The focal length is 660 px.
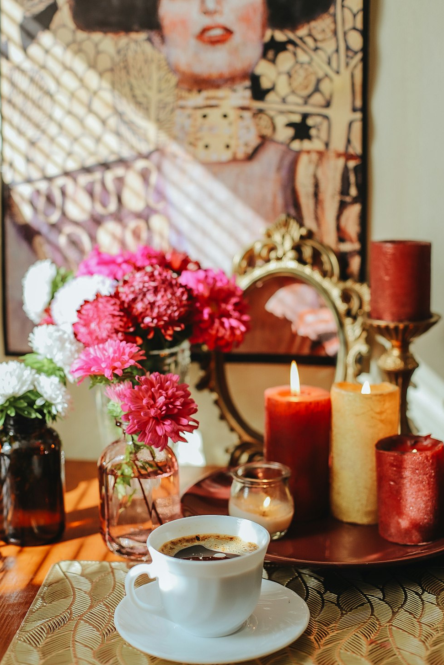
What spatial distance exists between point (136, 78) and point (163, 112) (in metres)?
0.07

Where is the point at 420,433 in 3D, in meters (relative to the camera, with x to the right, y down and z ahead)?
(0.30, 0.16, 1.01)

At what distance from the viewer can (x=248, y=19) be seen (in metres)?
0.95

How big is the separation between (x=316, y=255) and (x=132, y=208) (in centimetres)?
29

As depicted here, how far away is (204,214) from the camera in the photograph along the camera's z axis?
1.01 m

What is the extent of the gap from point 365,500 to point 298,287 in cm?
36

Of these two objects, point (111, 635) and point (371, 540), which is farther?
point (371, 540)

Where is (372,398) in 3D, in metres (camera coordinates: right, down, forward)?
(0.17, 0.07, 0.74)

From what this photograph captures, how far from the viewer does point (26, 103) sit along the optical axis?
1.05 meters

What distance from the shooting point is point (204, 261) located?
1024 mm

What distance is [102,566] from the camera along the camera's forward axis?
70 centimetres

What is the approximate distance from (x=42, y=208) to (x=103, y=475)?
0.51 meters

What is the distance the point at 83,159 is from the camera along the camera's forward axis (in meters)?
1.04

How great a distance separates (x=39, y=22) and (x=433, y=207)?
665mm

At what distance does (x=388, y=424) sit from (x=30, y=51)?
31.0 inches

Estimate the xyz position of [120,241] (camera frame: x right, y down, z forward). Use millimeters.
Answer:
(-160, -144, 1041)

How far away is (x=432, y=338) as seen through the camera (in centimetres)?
99

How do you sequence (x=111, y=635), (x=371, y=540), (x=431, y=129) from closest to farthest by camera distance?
(x=111, y=635) → (x=371, y=540) → (x=431, y=129)

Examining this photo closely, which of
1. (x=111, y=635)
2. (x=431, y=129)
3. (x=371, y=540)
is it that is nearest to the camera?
(x=111, y=635)

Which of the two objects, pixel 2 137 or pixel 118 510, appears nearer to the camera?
pixel 118 510

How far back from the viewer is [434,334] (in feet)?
3.25

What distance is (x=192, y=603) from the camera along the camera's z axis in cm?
52

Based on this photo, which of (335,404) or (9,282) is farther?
(9,282)
